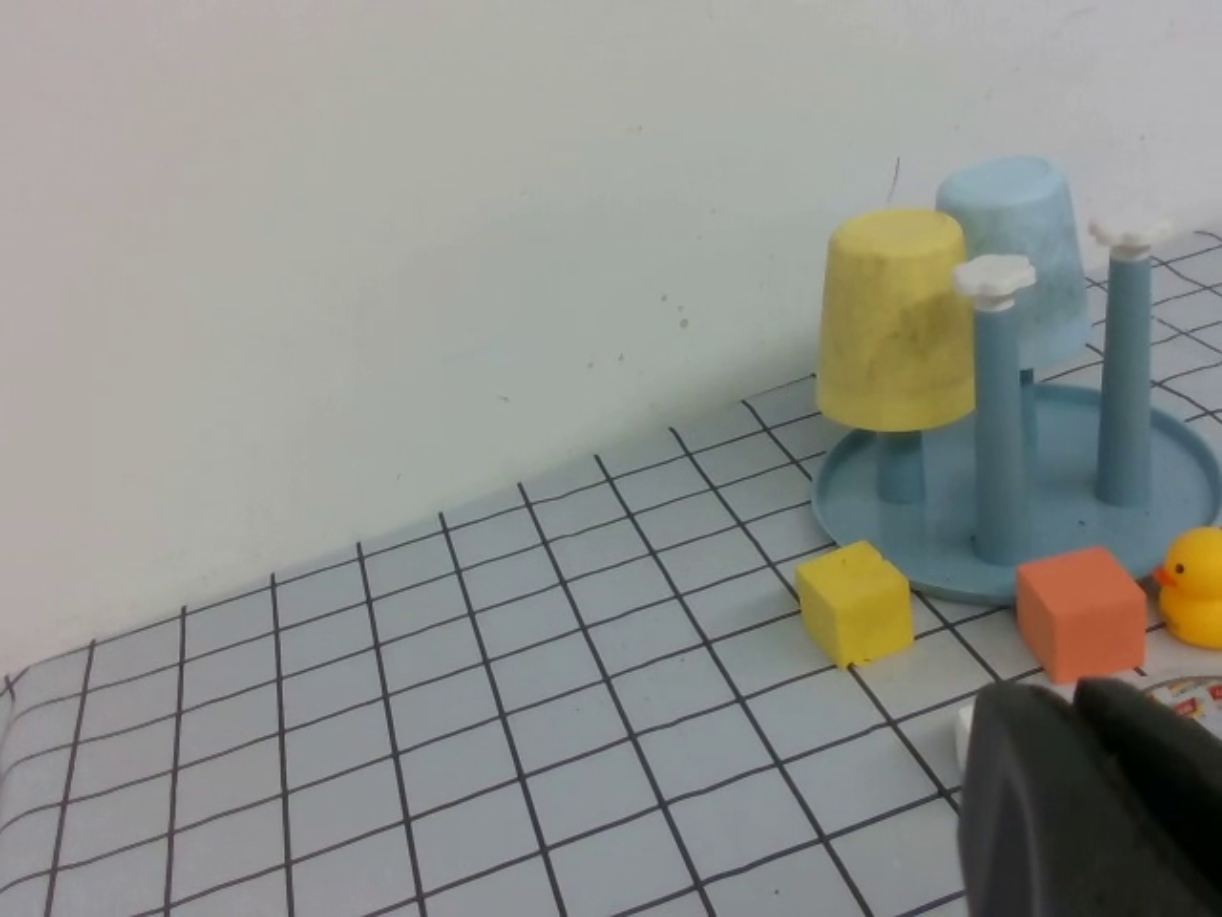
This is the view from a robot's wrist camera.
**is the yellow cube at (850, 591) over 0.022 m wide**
yes

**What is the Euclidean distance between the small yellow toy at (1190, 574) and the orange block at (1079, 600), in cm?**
about 4.4 cm

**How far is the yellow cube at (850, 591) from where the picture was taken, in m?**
about 0.475 m

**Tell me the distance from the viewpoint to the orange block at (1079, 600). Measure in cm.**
about 44.5 cm

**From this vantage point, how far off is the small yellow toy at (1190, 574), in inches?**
about 17.6 in

